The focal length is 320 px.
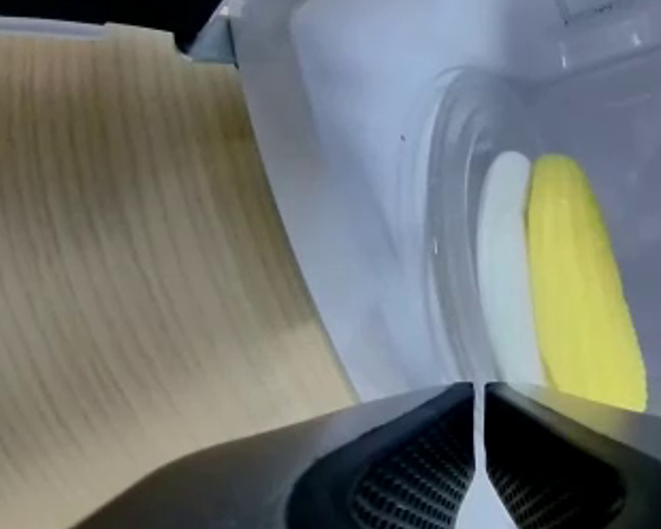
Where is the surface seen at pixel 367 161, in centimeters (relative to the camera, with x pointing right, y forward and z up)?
(1.1, 10.4, 3.4)

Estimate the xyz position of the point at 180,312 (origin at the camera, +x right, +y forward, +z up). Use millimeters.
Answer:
(-48, 109, -15)

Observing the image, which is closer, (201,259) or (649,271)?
(201,259)

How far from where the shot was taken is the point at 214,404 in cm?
11.1

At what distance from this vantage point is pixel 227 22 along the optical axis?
3.79 inches

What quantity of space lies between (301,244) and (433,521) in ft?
0.326

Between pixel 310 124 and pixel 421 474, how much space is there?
10.3cm

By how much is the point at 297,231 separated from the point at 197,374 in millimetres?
57

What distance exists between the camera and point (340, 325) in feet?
0.361

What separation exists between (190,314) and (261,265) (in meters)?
0.029

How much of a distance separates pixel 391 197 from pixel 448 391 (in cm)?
6.8

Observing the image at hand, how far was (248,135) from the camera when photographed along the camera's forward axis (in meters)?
0.123

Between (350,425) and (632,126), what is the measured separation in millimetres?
282

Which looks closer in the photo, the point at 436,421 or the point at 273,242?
the point at 436,421

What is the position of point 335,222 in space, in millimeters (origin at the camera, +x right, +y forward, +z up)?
(1, 95, 12)

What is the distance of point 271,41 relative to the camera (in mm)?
88

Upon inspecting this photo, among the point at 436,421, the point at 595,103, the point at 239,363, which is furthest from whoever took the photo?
the point at 595,103

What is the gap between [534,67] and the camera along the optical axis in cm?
17.4

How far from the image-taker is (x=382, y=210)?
107mm

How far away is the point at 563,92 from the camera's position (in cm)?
18.8

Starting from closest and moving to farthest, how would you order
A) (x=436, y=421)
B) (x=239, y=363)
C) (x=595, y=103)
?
(x=436, y=421) → (x=239, y=363) → (x=595, y=103)

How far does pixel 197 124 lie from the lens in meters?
0.114

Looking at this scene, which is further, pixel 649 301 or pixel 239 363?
pixel 649 301
